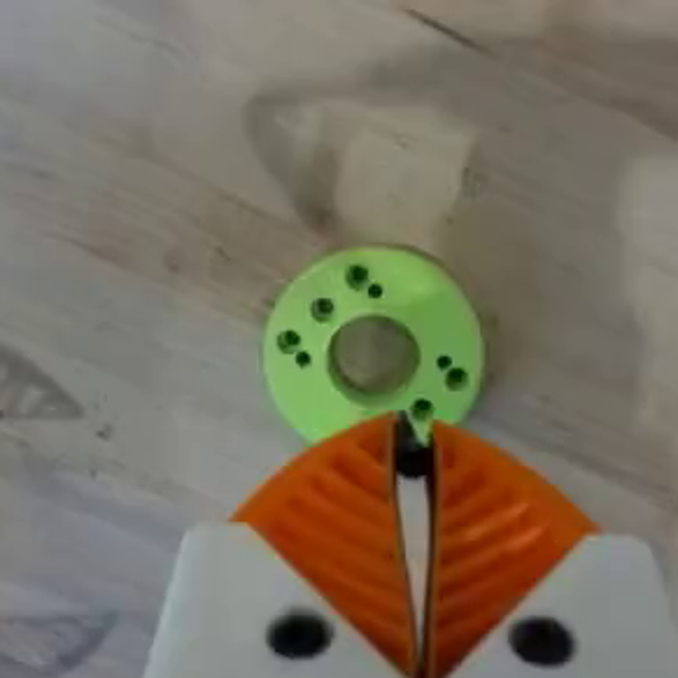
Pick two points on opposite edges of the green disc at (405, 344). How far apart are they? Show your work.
Real size: about 8.6 cm
Edges: (264, 344), (483, 344)
Size in pixels = 483 - 264 = 219 px
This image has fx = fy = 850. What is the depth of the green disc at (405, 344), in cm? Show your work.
Depth = focal length * real size / size in pixels = 850 * 8.6 / 219 = 33.4 cm
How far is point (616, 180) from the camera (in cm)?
33.3
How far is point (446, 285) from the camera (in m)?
0.330
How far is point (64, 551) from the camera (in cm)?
39.2
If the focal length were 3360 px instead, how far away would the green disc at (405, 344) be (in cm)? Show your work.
Depth = focal length * real size / size in pixels = 3360 * 8.6 / 219 = 131.9 cm
